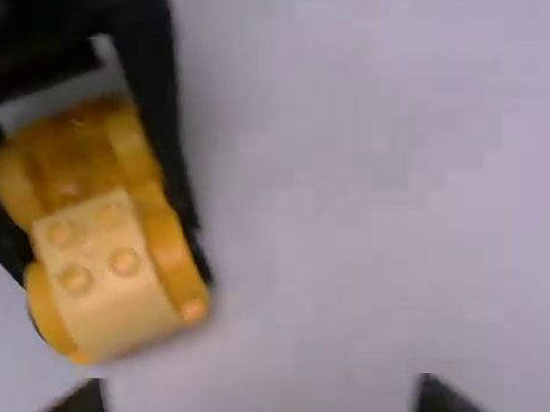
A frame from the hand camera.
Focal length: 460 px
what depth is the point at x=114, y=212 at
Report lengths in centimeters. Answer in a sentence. Looking through the camera, the point at x=114, y=212 is about 14.9 centimeters away.
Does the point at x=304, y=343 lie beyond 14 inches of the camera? nope
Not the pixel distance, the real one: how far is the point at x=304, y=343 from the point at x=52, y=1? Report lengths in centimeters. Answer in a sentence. In the real scene, the point at x=304, y=343 and the point at x=52, y=1 are separated by 13.9 centimeters, point to point.
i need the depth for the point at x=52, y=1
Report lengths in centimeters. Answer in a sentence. The camera is separated from the point at x=52, y=1 by 13.3 centimeters.
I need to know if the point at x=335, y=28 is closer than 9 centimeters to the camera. nope
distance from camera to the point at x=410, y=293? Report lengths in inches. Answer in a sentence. The range from the camera to the point at x=410, y=293 is 7.0 inches.
